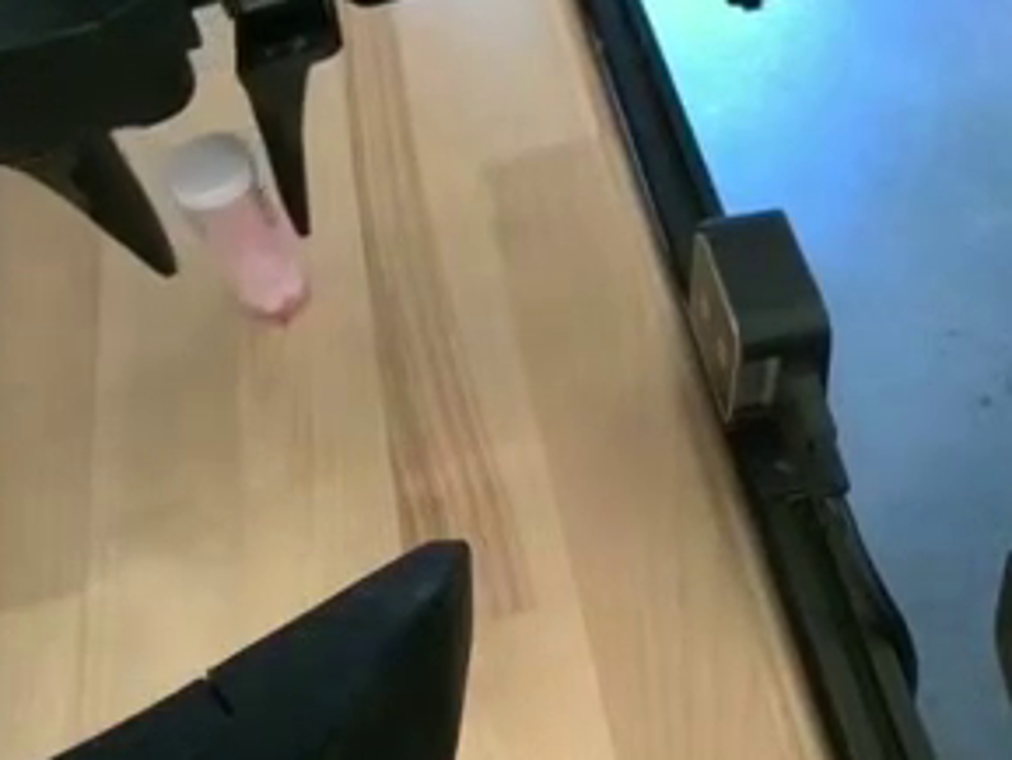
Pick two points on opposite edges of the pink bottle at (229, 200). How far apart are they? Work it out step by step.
True size: about 6.4 cm
Edges: (190, 140), (299, 307)
Size in pixels = sqrt((299 - 190)^2 + (307 - 140)^2) = 199 px
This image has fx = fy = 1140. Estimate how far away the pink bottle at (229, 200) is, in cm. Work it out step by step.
Distance = focal length * true size / size in pixels = 1140 * 6.4 / 199 = 36.7 cm
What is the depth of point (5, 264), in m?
0.411
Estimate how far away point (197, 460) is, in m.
0.354
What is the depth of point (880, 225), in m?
1.428
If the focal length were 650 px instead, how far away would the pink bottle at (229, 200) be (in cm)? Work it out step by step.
Distance = focal length * true size / size in pixels = 650 * 6.4 / 199 = 20.9 cm
